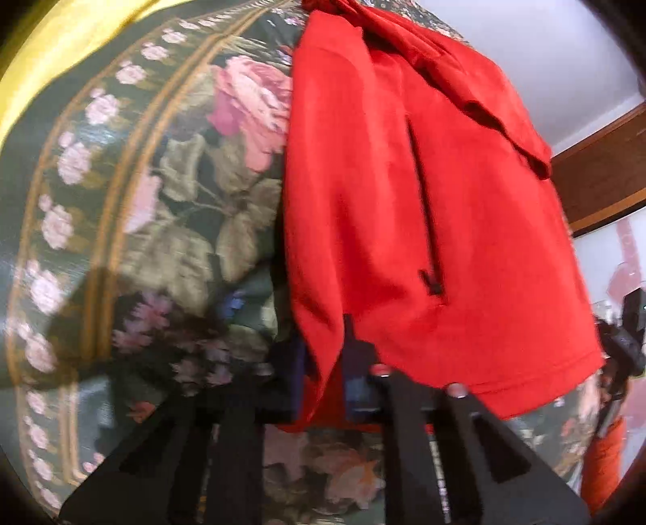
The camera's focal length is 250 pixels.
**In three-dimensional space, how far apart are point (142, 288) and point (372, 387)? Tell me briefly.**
Close to 8.1 centimetres.

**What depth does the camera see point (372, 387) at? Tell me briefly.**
Around 7.3 centimetres.

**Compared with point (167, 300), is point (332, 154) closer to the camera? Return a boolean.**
false

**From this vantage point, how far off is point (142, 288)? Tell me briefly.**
It's 6.4 centimetres away.

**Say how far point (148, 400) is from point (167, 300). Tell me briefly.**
My estimate is 4.1 centimetres.

